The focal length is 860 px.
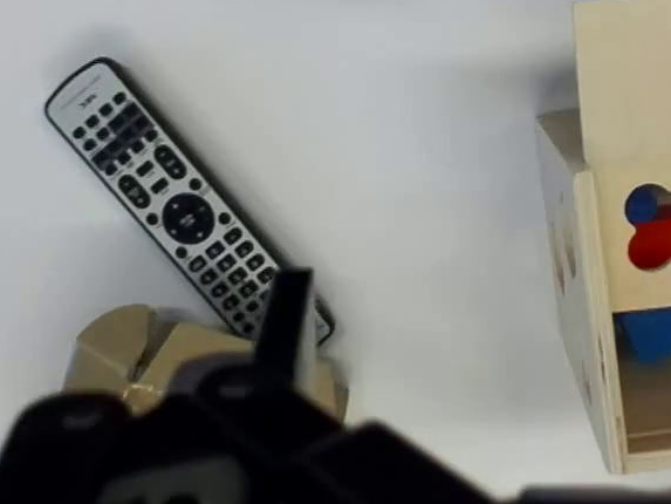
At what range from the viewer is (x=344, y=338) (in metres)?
0.52

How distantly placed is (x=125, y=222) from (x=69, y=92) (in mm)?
83

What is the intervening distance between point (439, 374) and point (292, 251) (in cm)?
11.7

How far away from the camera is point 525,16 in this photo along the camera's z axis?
455 millimetres

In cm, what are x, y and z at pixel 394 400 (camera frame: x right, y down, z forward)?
(3.6, 9.0, 53.1)

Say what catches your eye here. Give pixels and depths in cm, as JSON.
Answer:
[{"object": "blue block", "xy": [658, 335], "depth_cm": 42.5}, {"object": "red block", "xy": [663, 240], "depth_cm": 37.6}]

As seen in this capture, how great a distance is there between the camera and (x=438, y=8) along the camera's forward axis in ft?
1.50

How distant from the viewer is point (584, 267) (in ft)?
1.15

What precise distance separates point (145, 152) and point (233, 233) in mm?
64

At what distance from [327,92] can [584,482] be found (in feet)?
0.94

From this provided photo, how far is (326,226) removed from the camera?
0.50 m

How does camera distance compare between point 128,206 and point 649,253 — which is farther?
point 128,206

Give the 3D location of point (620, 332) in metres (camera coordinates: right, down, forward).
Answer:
(0.148, 0.042, 0.442)

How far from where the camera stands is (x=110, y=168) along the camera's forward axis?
1.559 ft

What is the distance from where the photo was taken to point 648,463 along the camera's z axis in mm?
375

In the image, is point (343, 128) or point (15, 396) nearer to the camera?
point (343, 128)

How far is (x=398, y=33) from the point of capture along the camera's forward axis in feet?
1.52
